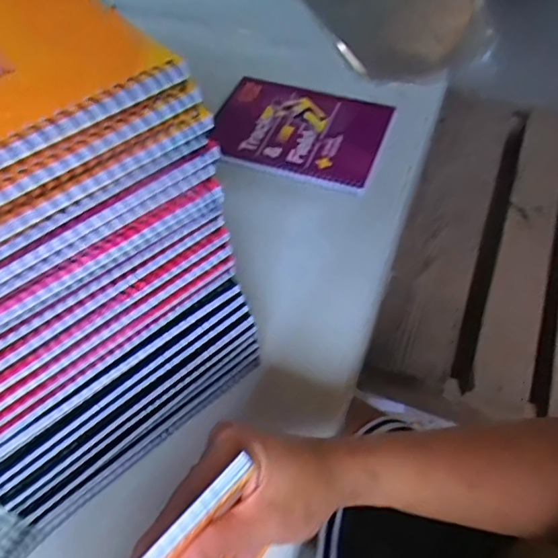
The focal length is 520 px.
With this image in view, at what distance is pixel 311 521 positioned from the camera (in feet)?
0.887

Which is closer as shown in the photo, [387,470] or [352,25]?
[387,470]

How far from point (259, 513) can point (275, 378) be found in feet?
0.544

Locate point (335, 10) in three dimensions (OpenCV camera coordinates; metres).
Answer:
(0.100, -0.476, 0.923)

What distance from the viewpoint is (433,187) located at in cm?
140.1

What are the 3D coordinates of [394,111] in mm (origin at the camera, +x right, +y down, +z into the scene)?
(137, -198, 618)

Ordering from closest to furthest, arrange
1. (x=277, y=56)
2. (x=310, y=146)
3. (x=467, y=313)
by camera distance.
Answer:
(x=310, y=146) < (x=277, y=56) < (x=467, y=313)

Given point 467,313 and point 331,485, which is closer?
point 331,485

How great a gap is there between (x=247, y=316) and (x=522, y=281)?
1120mm

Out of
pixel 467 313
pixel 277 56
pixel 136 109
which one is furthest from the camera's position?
pixel 467 313

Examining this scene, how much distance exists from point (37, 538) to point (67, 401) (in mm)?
123

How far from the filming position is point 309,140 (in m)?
0.579

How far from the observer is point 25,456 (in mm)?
308

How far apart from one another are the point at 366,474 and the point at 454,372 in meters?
0.944

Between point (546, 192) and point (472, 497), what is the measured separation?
4.145ft

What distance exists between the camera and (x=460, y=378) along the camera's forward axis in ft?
3.800

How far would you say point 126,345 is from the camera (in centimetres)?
30.8

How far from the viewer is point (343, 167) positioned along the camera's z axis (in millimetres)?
556

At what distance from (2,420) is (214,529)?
12.5cm

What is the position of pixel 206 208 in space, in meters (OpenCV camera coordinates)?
(-0.039, -0.038, 0.278)

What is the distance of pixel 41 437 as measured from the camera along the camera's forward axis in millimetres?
305

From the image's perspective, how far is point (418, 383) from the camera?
1.151 meters

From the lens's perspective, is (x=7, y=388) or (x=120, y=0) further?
(x=120, y=0)
